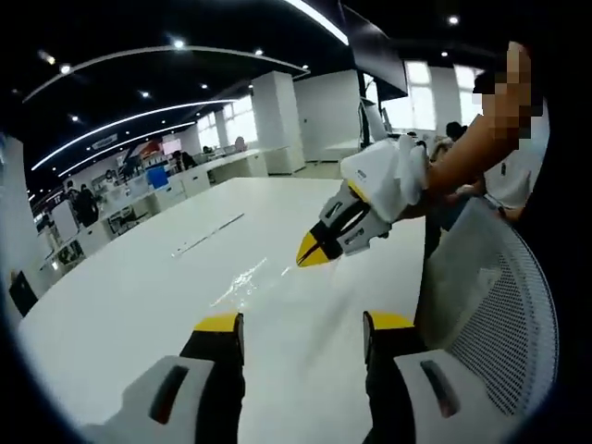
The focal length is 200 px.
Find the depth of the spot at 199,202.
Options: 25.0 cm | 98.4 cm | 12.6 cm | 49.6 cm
98.4 cm
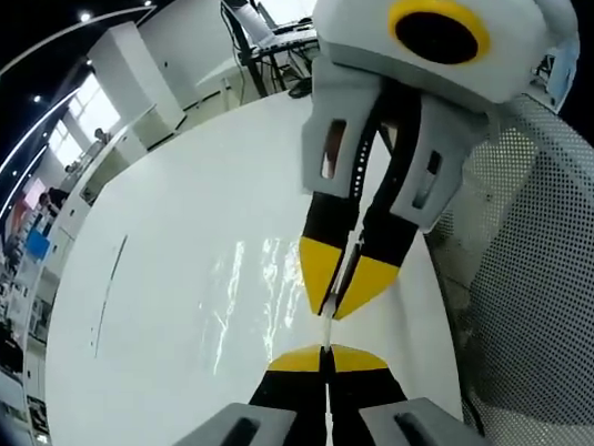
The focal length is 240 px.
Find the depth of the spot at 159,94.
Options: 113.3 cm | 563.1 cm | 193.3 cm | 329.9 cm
329.9 cm
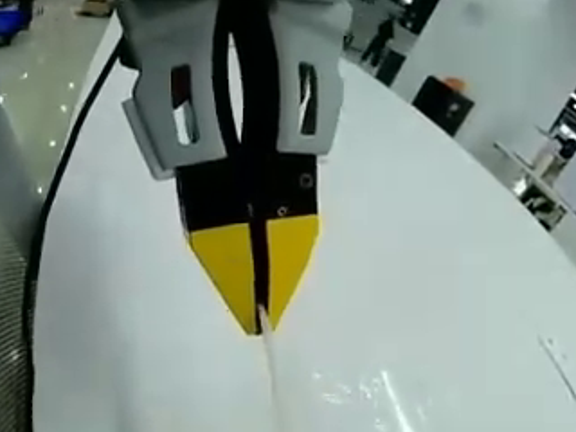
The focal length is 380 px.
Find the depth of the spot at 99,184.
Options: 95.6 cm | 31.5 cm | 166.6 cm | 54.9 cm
31.5 cm
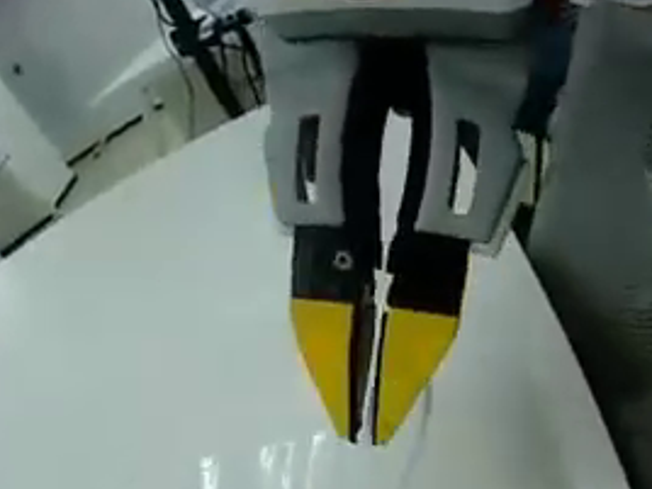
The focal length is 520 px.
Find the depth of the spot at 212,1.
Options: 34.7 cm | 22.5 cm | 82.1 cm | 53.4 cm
82.1 cm
